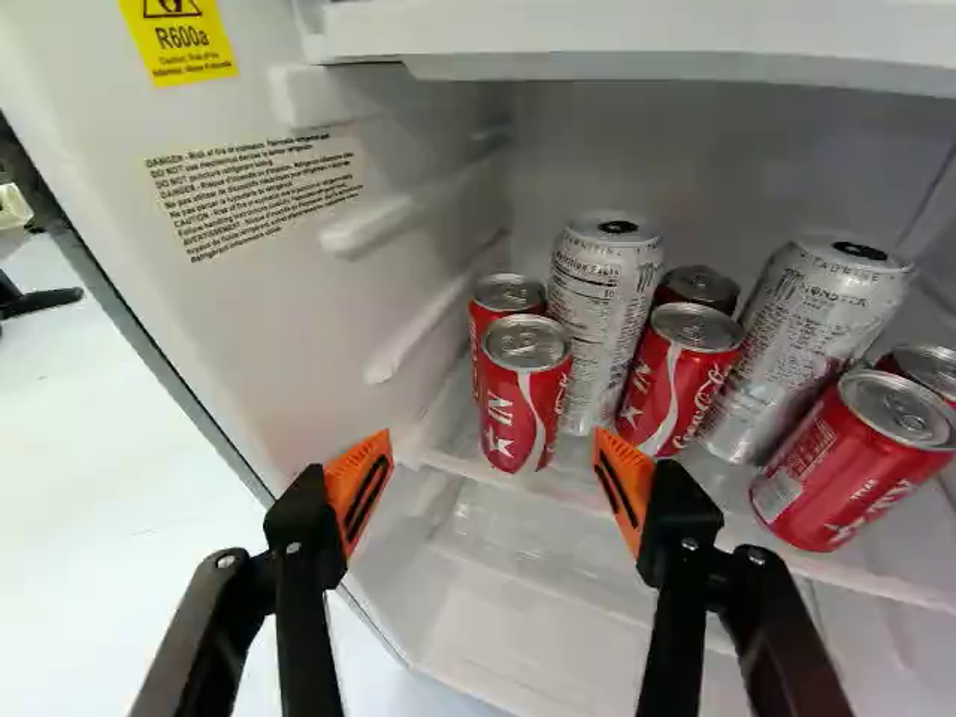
Q: Along its longest axis, how long is the outermost red can at (526,350)? Answer in a sentence.
A: My estimate is 10.5 centimetres.
Q: Does the outermost red can at (526,350) surpass 2 centimetres in width?
A: Yes
Q: dist the small red can at (689,347) to the outermost red can at (526,350)? Tell me briefly.
A: Close to 9.6 centimetres.
